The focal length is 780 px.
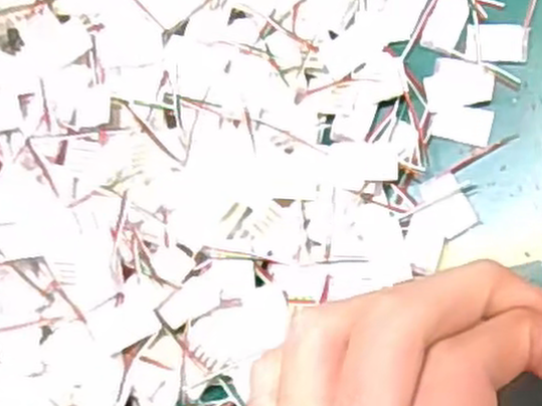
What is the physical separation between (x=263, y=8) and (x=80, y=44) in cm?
5.6

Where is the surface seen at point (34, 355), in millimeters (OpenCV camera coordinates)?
(-67, 46, 274)

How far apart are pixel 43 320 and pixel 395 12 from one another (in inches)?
5.74

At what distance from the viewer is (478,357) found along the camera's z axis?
0.167 m

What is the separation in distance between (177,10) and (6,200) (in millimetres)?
77

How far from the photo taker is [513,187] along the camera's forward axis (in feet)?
0.771

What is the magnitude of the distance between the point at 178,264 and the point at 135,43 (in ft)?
0.228

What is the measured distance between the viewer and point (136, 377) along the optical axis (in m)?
0.262

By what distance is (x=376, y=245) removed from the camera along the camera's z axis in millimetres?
239

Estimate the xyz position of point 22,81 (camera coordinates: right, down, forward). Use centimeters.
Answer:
(-7.1, -3.8, 27.0)

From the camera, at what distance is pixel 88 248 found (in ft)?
0.848

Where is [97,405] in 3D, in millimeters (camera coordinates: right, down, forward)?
(-48, 61, 264)

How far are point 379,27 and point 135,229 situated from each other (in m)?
0.097

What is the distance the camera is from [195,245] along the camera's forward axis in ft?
0.829

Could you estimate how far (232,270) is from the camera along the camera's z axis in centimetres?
24.9

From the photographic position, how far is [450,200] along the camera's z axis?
0.240 m

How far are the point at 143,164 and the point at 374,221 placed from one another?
0.072m

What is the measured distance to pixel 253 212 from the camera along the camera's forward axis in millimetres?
251
